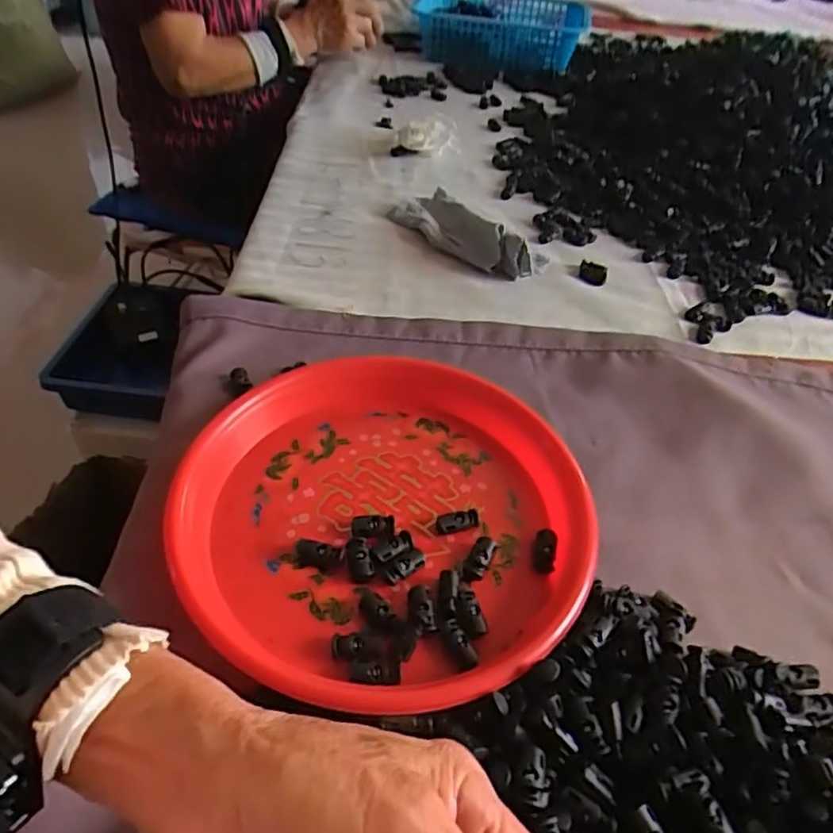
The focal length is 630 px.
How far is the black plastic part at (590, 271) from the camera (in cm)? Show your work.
Opposite edges: (578, 269), (607, 278)
Actual size ≈ 3.1 cm
Size in the image = sqrt((607 - 578)^2 + (278 - 269)^2) = 30 px
Depth = focal length * actual size / size in the image = 630 * 3.1 / 30 = 65.1 cm
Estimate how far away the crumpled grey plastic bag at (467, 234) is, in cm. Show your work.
Opposite edges: (404, 200), (534, 275)
Actual size ≈ 15.6 cm
Size in the image = sqrt((534 - 404)^2 + (275 - 200)^2) = 150 px
Depth = focal length * actual size / size in the image = 630 * 15.6 / 150 = 65.5 cm
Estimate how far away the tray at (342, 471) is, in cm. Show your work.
Opposite edges: (162, 535), (600, 535)
Actual size ≈ 27.8 cm
Size in the image = 600 - 162 = 438 px
Depth = focal length * actual size / size in the image = 630 * 27.8 / 438 = 40.0 cm
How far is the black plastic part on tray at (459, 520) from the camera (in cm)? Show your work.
Opposite edges: (434, 526), (479, 517)
Actual size ≈ 3.0 cm
Size in the image = sqrt((479 - 434)^2 + (526 - 517)^2) = 46 px
Depth = focal length * actual size / size in the image = 630 * 3.0 / 46 = 41.1 cm
